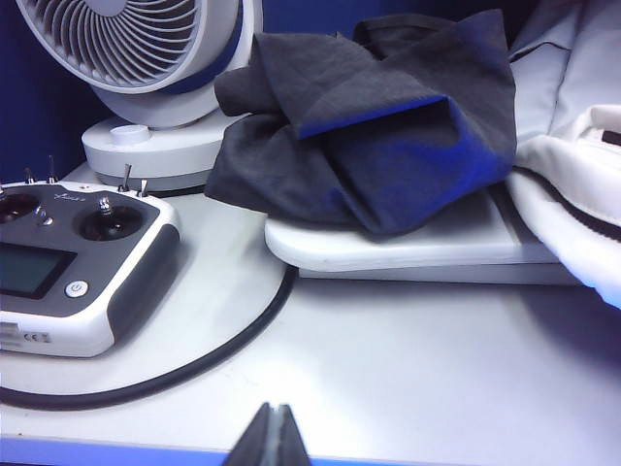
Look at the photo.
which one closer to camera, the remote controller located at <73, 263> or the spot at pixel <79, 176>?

The remote controller located at <73, 263>

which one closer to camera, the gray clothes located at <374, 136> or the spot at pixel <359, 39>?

The gray clothes located at <374, 136>

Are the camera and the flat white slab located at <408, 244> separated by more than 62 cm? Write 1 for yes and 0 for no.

0

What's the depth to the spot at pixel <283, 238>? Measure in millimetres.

Around 306 mm

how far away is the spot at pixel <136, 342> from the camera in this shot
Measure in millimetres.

Around 304 mm

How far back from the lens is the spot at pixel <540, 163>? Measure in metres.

Around 0.278 m

